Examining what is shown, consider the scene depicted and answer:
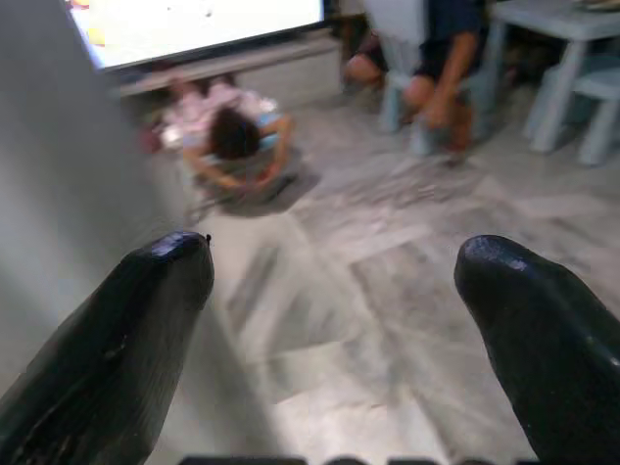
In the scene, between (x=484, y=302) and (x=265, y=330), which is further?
(x=265, y=330)

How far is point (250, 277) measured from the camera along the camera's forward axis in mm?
1151

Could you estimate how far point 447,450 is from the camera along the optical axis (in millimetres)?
774

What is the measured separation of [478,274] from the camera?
0.307 ft

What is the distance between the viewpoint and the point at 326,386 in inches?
34.94

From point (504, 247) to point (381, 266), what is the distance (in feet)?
3.459

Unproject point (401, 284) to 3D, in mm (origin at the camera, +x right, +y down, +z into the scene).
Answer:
(246, 141, 1073)

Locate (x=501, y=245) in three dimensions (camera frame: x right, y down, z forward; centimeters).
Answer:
(4.4, 0.3, 9.0)

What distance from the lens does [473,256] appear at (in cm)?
9.5

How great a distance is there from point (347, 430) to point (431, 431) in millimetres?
170

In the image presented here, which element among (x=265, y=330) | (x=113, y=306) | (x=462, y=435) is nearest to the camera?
(x=113, y=306)

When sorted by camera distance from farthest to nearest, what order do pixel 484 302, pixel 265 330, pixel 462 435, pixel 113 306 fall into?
pixel 265 330
pixel 462 435
pixel 484 302
pixel 113 306

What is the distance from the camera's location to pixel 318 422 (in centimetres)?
83.4

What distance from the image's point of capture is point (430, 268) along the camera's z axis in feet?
3.626

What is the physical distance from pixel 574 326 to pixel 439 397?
2.890ft

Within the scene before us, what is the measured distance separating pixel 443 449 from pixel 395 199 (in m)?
0.795

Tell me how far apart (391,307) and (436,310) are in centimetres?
11.2

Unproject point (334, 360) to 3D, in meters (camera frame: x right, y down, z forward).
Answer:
(0.057, 0.301, 0.928)

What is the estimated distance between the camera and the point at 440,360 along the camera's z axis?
2.956ft

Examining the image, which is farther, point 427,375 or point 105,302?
point 427,375

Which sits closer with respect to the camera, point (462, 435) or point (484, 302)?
point (484, 302)

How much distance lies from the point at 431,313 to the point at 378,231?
0.334 meters

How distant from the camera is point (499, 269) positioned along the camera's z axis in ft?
0.283
